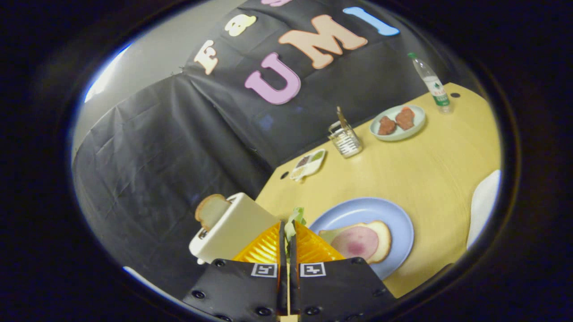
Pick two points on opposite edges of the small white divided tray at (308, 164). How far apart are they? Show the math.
Real size ≈ 17.8 cm
Edges: (289, 177), (325, 155)
Size in the image = √((325 − 289)² + (177 − 155)²) = 42 px
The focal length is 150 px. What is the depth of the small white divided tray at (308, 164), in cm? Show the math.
Distance from the camera = focal length × real size ÷ size in the image = 150 × 17.8 ÷ 42 = 63.6 cm
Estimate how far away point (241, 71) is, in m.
0.702
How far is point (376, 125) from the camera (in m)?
0.457
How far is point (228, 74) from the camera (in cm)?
73.7
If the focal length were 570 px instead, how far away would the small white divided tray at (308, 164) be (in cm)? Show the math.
Distance from the camera = focal length × real size ÷ size in the image = 570 × 17.8 ÷ 42 = 241.6 cm
